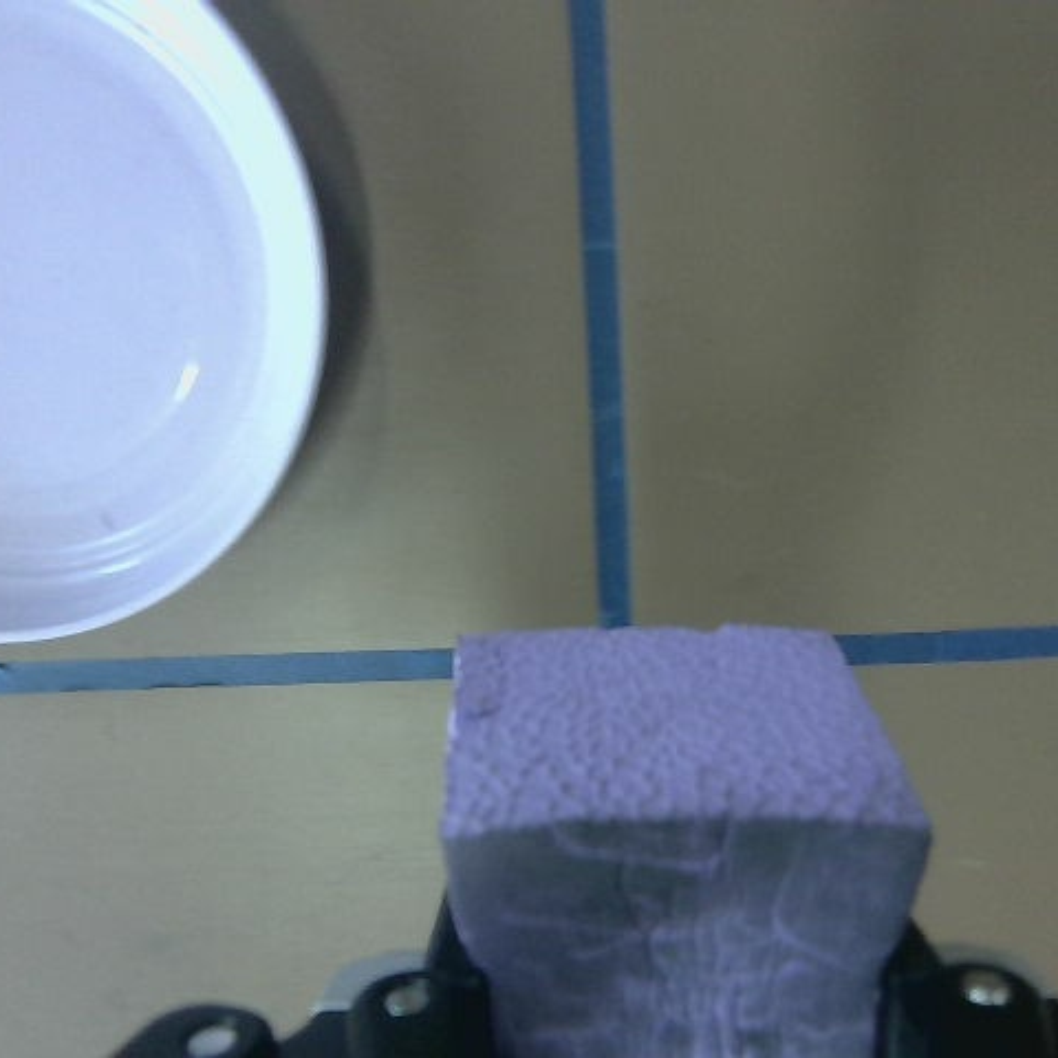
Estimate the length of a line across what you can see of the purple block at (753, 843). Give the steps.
Actual size ≈ 5.5 cm
Edge pixels: (444, 843), (931, 843)
Size in the image = 931 - 444 = 487 px
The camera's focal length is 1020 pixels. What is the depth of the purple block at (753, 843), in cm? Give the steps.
Distance from the camera = focal length · actual size / size in the image = 1020 · 5.5 / 487 = 11.5 cm
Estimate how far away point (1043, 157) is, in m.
0.279
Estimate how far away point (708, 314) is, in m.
0.288
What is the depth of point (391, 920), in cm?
32.8
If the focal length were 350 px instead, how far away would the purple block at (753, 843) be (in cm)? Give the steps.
Distance from the camera = focal length · actual size / size in the image = 350 · 5.5 / 487 = 4.0 cm
